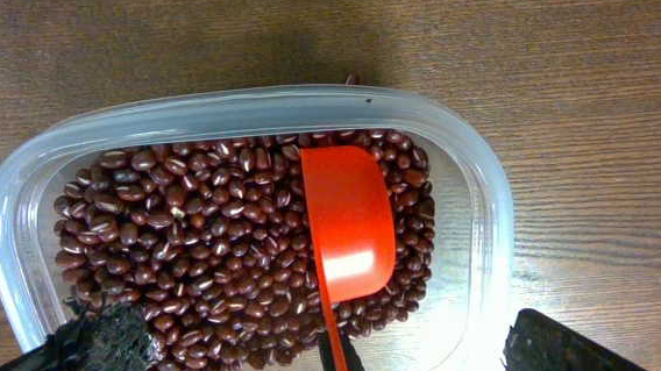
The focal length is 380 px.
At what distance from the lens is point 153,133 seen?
4.39 inches

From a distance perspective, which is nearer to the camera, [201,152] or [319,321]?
[201,152]

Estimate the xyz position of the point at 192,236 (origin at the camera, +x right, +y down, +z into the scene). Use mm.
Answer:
(-49, 18, 134)

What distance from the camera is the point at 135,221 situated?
126mm

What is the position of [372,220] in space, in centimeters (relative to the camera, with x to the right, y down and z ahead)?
(1.5, 1.2, 12.9)

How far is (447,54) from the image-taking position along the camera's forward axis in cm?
17.0

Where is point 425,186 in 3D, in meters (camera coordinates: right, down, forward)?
(0.038, 0.000, 0.152)

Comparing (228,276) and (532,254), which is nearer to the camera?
(228,276)

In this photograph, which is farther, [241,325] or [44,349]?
[241,325]

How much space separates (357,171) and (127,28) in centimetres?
12.3

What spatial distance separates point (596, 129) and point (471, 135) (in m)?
0.114

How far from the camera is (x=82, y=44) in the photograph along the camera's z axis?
0.553ft

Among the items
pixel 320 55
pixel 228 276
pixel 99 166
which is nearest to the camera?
pixel 99 166

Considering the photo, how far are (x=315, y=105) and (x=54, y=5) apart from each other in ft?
0.463

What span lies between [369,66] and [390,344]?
0.505ft

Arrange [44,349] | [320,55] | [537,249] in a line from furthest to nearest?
[537,249] → [320,55] → [44,349]

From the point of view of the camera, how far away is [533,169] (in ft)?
0.607

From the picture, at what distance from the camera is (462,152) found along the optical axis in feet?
0.361

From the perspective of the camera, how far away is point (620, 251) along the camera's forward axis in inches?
7.79

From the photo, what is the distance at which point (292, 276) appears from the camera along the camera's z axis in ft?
0.486

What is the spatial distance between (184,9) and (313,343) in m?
0.153

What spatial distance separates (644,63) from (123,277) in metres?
0.236

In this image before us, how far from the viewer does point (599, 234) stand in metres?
0.195
